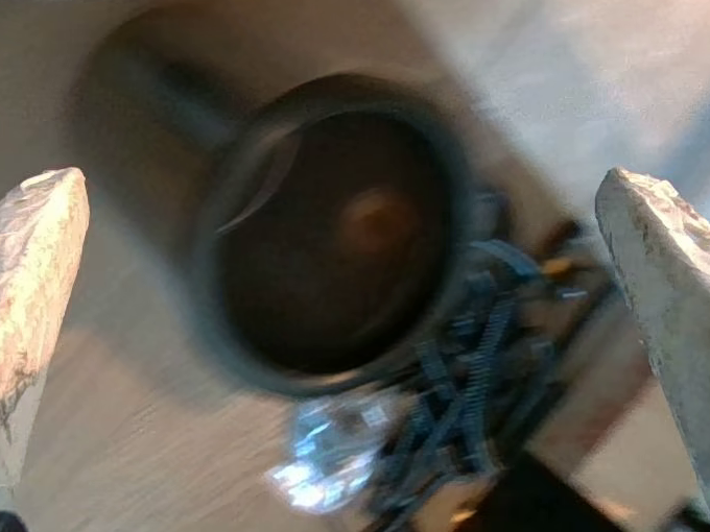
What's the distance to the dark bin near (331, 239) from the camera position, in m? 0.437 m
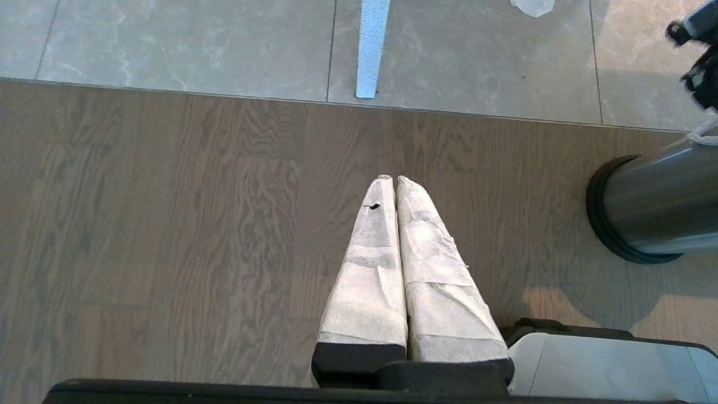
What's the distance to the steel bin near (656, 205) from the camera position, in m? 0.608 m
